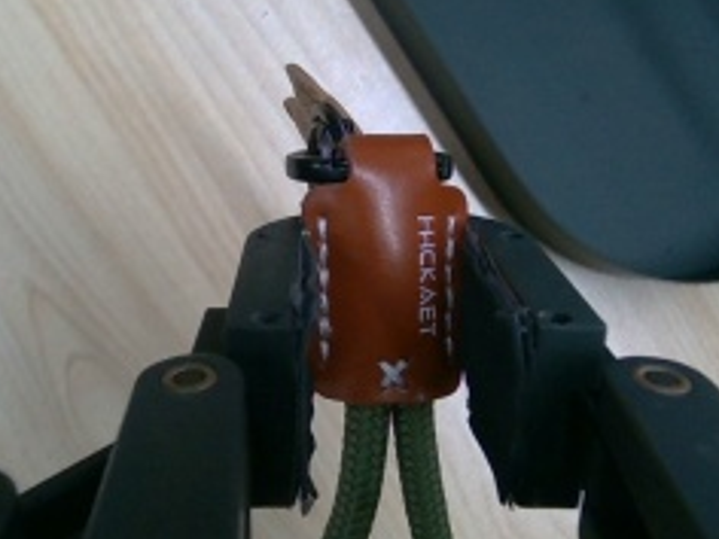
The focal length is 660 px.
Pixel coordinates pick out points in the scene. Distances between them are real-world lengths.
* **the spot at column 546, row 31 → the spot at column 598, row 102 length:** 3.4 cm
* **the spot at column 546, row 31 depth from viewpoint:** 25.4 cm
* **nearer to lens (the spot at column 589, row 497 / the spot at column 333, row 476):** the spot at column 589, row 497
